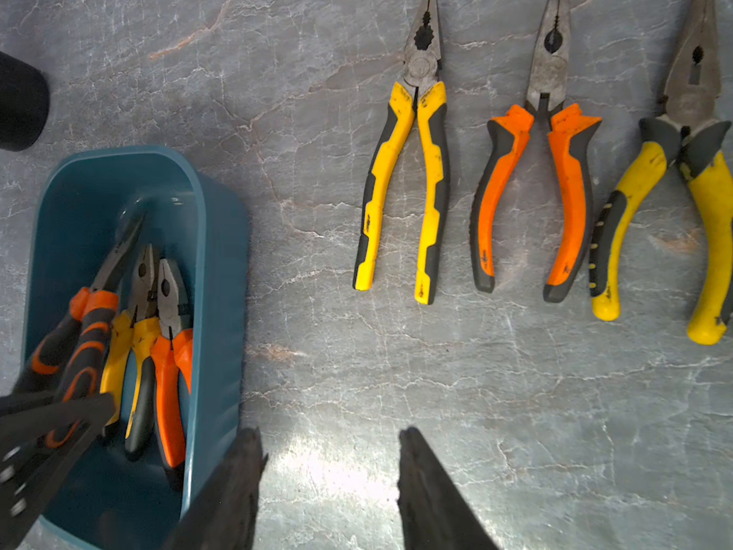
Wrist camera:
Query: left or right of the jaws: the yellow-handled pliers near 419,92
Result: right
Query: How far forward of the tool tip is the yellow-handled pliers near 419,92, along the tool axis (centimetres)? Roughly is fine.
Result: 18 cm
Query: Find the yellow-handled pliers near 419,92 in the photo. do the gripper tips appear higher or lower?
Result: lower
